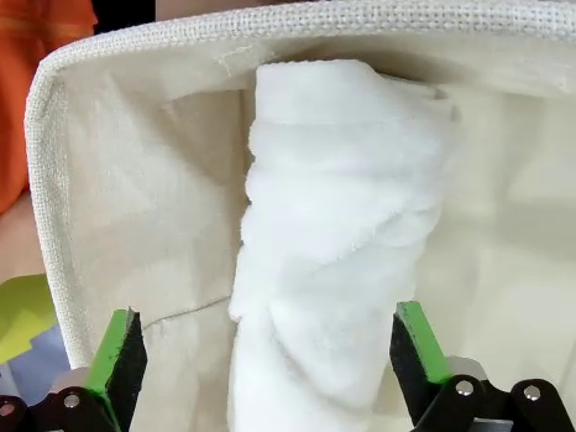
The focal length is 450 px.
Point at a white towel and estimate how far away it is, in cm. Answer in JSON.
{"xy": [336, 248], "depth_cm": 16.4}
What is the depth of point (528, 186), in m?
0.182
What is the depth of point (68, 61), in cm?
12.3
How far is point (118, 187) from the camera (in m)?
0.181
